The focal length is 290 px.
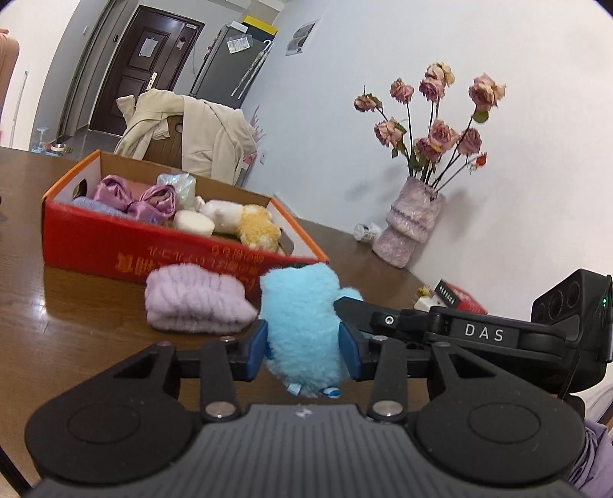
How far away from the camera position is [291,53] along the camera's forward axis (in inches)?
73.78

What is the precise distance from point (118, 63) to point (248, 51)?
7.901ft

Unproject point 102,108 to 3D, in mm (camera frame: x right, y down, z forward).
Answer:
(-3080, -2222, 3079)

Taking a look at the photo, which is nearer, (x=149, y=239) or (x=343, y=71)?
(x=149, y=239)

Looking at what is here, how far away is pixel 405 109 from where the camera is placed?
0.904m

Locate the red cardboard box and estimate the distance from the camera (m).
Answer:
[115, 245], 0.222 m

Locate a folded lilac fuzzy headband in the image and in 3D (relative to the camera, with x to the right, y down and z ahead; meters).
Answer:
(195,299), at (-0.092, 0.037, 0.227)

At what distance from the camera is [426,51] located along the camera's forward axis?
2.716 feet

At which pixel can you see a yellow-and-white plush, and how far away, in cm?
(245, 222), 42.7 cm

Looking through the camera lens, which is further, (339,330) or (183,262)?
(183,262)

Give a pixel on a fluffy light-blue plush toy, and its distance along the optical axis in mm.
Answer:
(303, 322), 140 mm

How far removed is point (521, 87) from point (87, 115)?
187.25 inches

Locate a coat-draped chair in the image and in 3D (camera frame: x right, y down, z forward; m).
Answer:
(184, 130), at (-0.454, -0.467, 0.928)

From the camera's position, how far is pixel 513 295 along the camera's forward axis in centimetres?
53.8

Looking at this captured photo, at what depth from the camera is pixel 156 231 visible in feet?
0.770

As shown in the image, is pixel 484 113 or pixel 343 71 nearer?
pixel 484 113

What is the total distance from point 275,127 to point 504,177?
157.4 cm

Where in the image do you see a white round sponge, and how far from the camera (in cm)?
[194, 222], 36.6 cm

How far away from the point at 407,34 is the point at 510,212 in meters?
0.932

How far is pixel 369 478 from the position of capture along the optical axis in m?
0.038

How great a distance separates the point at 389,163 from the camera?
945 mm

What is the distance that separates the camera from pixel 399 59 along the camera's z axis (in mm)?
942

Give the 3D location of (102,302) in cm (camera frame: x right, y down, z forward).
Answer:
(-18.4, 4.2, 20.9)
